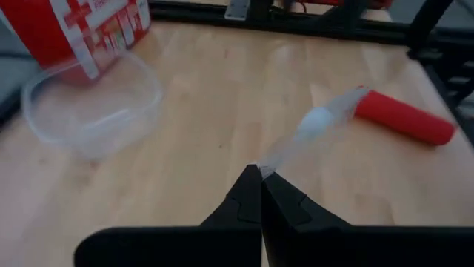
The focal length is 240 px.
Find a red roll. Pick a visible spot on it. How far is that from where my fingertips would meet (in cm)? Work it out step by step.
Where the fingertips would meet: at (260, 177), depth ≈ 11.0 cm
Red roll: at (379, 108), depth ≈ 37.4 cm
Ahead = object depth − fingertip depth = 37.4 − 11.0 = 26.4 cm
Right of the fingertips ≈ 21.1 cm
Down from the fingertips ≈ -6.2 cm
Total distance = √(ahead² + right² + down²) = √(26.4² + 21.1² + (-6.2)²) = 34.4 cm
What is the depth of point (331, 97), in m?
0.43
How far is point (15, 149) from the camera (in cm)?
33.3
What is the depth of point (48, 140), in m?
0.35
